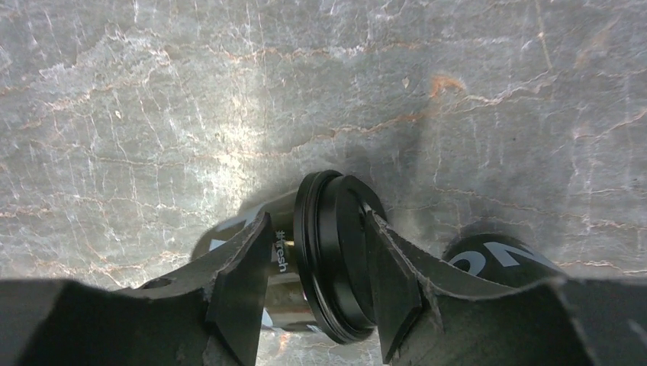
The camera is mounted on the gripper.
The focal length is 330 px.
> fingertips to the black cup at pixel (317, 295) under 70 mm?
yes
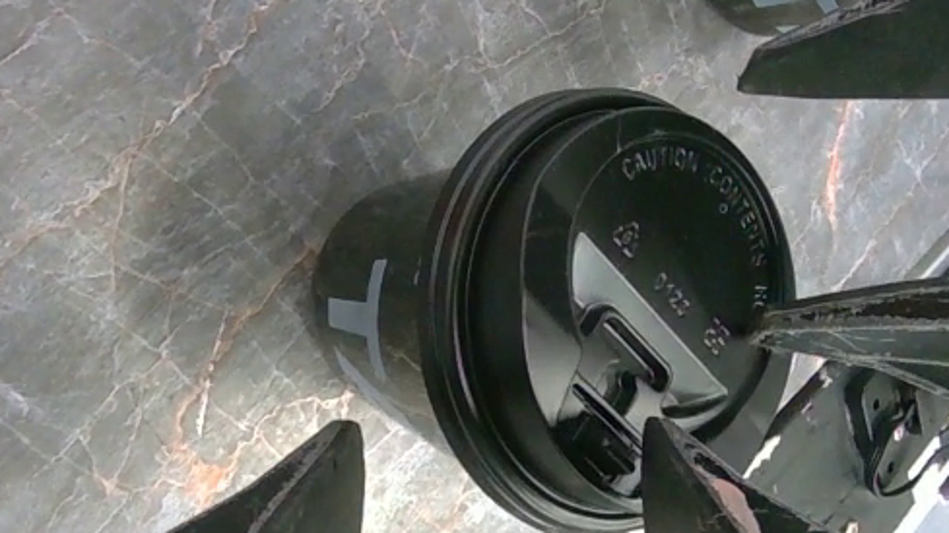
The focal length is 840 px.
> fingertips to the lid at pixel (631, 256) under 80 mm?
yes
